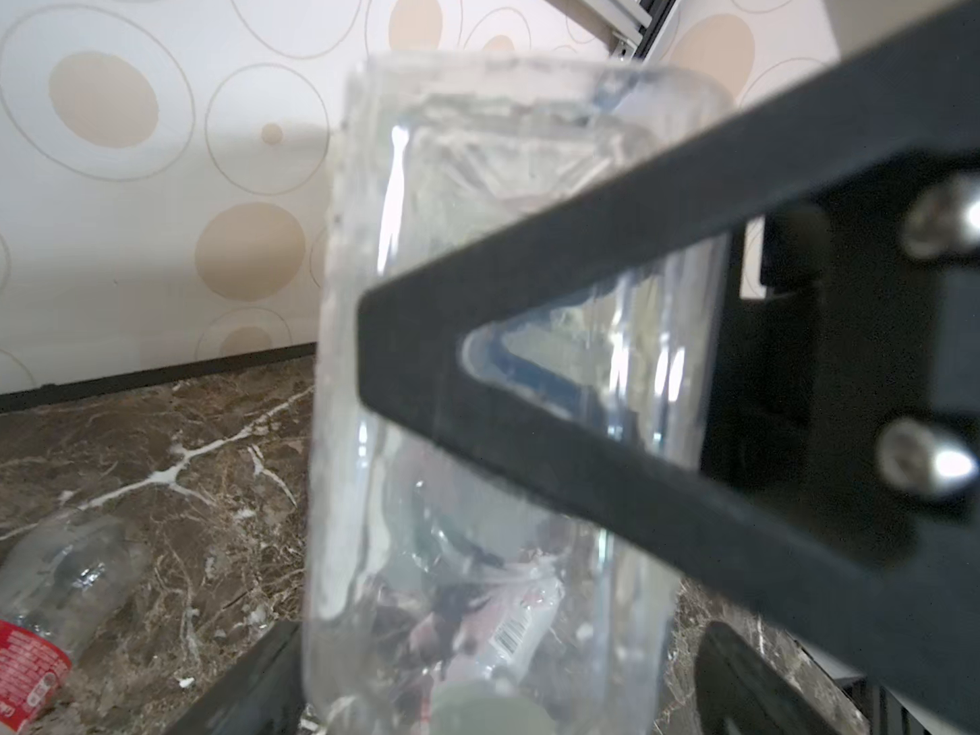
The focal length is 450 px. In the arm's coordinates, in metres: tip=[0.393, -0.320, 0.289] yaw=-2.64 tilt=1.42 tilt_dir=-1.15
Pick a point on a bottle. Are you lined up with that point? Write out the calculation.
Bottle: pixel (23, 632)
Where the gripper would land if lowered vertically: (497, 651)
Gap right in the image ≈ -0.156 m
Gap up in the image ≈ 0.071 m
Image right, in the arm's axes = (cos(yaw), sin(yaw)) = (cos(-2.64), sin(-2.64)) = (-0.877, -0.481)
Image up, in the arm's axes = (-sin(yaw), cos(yaw)) = (0.481, -0.877)
Move = gap right × image right + gap up × image up = -0.156 × (-0.877, -0.481) + 0.071 × (0.481, -0.877) = (0.171, 0.013) m
Target = tip + move = (0.393, -0.320) + (0.171, 0.013) = (0.564, -0.307) m
Length of the move = √(0.171² + 0.013²) = 0.171 m
Lined up (within 0.02 m)? 0.171 ≥ 0.02, so no
